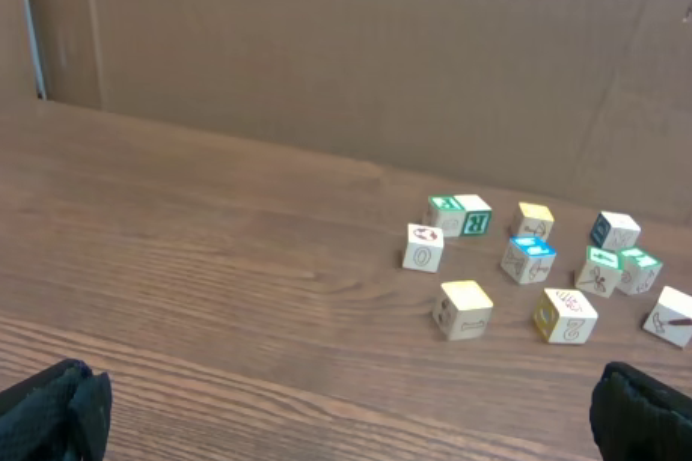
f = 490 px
Q: If crop_x is updated from the wooden cube at (463, 305)'s center x to the green-faced cube at (641, 265)'s center x, does the crop move toward the right or left?
A. left
B. right
A: B
Q: If you walked around to the far side and faced the camera, would the green-faced cube at (641, 265) be on your left or right relative to the wooden cube at (463, 305)?
A. right
B. left
A: B
